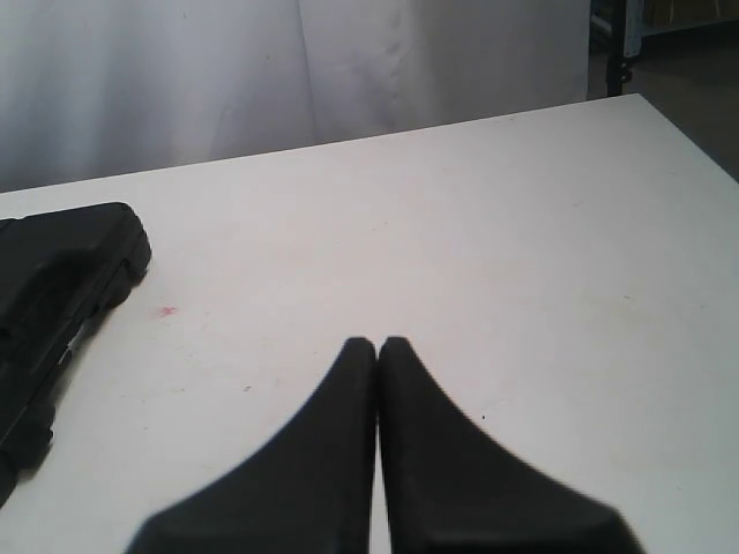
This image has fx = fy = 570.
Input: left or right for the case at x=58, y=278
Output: Left
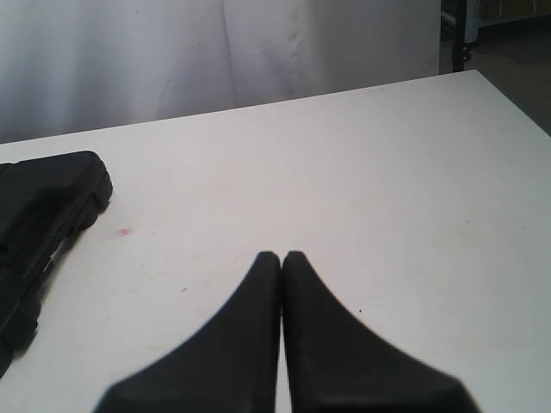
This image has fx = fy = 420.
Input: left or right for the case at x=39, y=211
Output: Left
